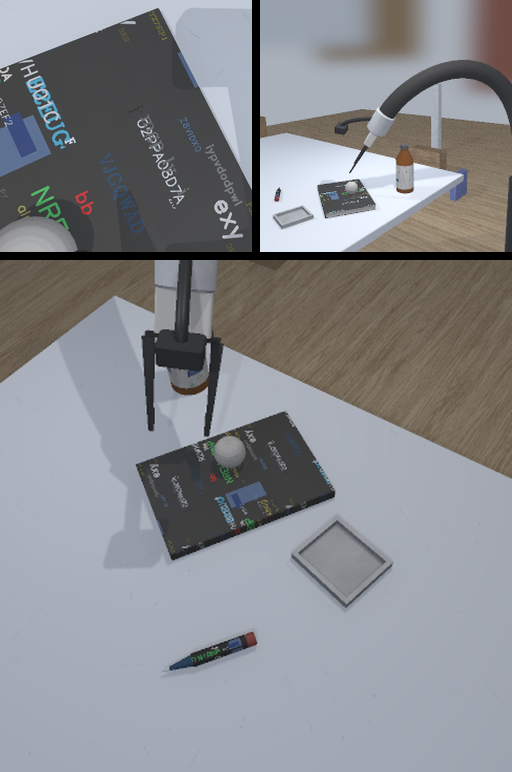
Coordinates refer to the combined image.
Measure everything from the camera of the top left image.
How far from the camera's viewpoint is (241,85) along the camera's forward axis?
0.783ft

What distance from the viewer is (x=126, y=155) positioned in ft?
0.681

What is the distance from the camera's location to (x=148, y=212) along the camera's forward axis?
0.203m

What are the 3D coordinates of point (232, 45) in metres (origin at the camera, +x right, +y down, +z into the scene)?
(0.073, -0.055, 0.243)

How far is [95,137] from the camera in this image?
0.208m

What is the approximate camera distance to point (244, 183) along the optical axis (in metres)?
0.210

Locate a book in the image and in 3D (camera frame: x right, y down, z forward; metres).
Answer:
[91,153], at (-0.019, 0.015, 0.206)

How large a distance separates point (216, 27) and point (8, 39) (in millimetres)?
136

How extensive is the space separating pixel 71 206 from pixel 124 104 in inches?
2.55

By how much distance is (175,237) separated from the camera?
202mm

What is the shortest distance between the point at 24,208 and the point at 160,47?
4.78 inches

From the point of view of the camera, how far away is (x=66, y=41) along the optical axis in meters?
0.233

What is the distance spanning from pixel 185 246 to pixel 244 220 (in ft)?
0.127

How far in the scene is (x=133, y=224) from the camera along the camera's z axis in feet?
0.660

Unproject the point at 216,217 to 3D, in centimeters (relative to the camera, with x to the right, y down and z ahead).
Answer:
(5.2, 5.3, 20.6)
